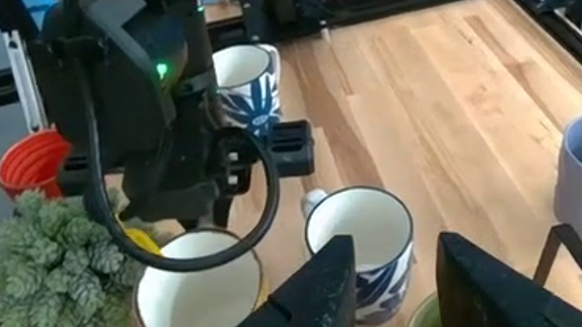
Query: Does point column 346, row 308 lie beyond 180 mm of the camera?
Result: nope
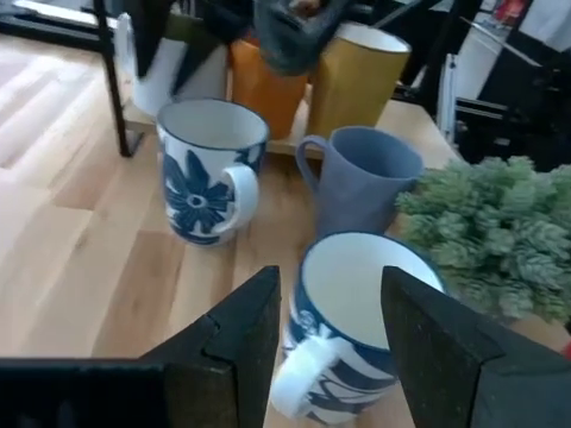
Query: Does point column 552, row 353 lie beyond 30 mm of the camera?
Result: yep
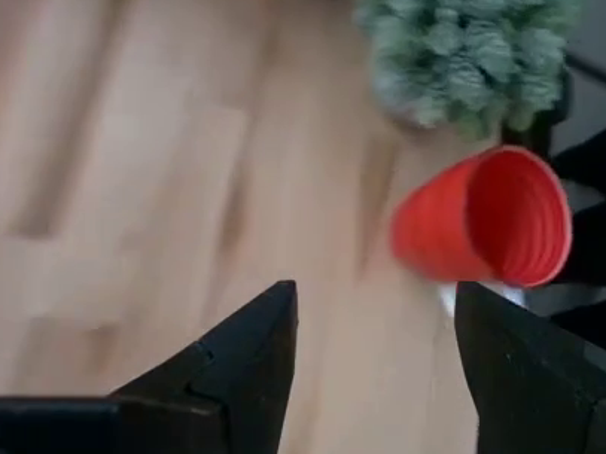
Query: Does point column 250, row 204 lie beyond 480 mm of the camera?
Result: nope
